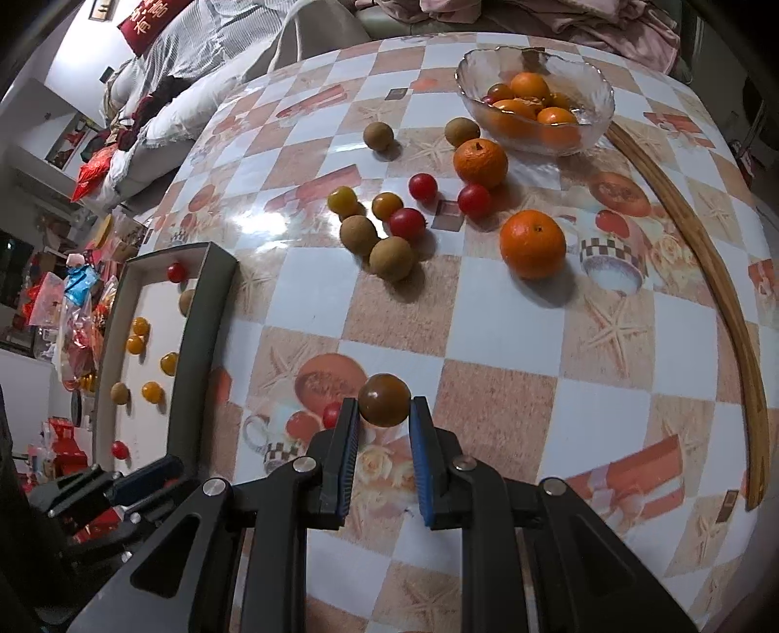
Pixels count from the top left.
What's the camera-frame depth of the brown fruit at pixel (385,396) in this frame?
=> about 11.6 centimeters
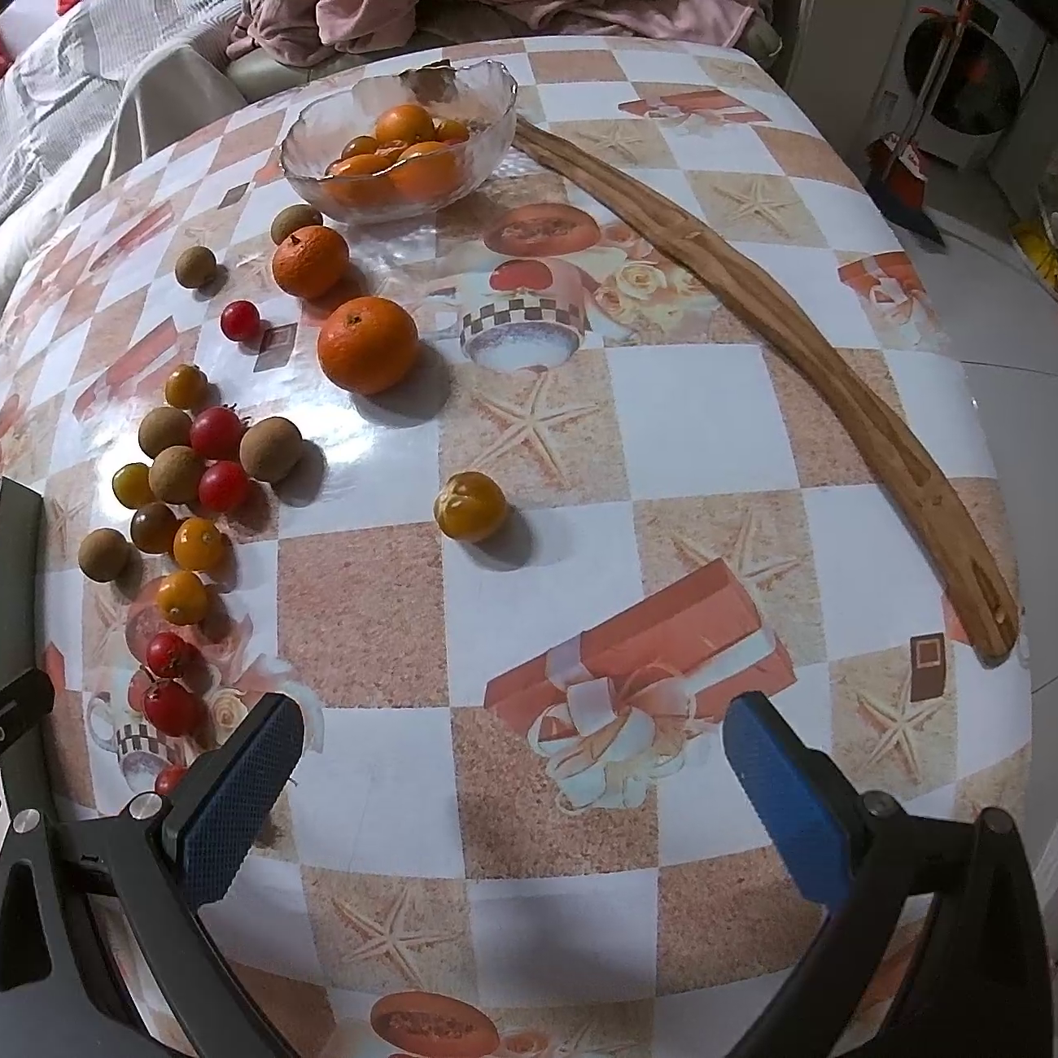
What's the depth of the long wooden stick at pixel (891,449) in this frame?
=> about 14.8 centimeters
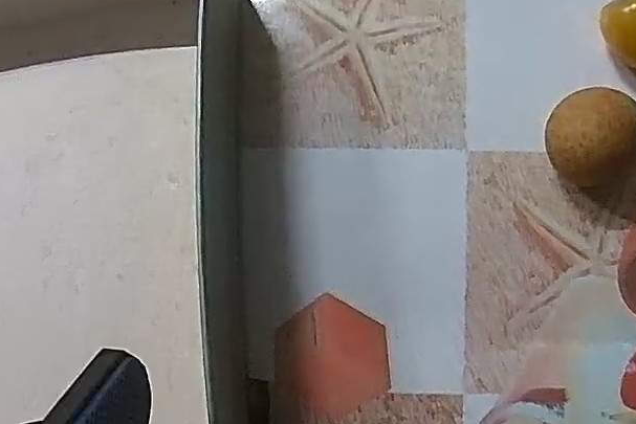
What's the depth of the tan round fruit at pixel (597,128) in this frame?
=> about 15.1 centimeters
